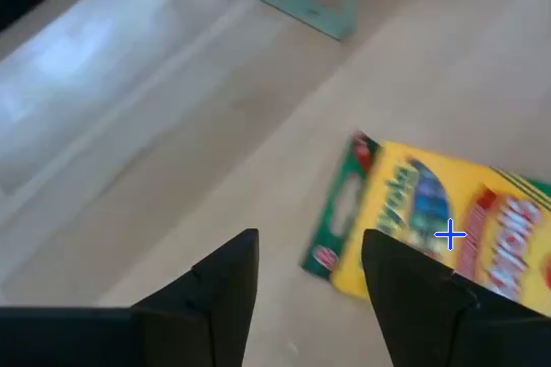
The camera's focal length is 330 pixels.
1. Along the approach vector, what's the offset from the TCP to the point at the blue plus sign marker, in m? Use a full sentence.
Measured along the approach axis, the fingertips are short of the point at the blue plus sign marker by 0.024 metres.
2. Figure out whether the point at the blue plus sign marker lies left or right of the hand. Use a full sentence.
With respect to the fingers, the point at the blue plus sign marker is located on the right.
